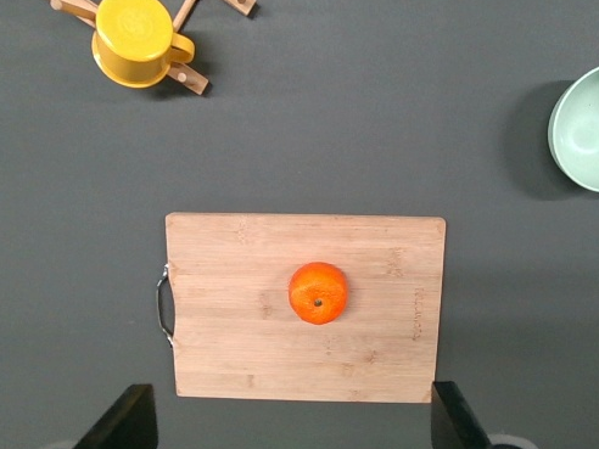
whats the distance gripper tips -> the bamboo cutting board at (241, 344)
Estimated at 44.6cm.

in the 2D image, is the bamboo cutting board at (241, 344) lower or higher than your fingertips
In the 2D image, the bamboo cutting board at (241, 344) appears higher than the fingertips.

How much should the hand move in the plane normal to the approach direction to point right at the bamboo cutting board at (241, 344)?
Move 9.5cm left and 11.3cm down.

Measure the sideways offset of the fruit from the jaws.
Estimate: 0.1cm right.

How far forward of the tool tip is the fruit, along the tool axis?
Close to 34.9cm.

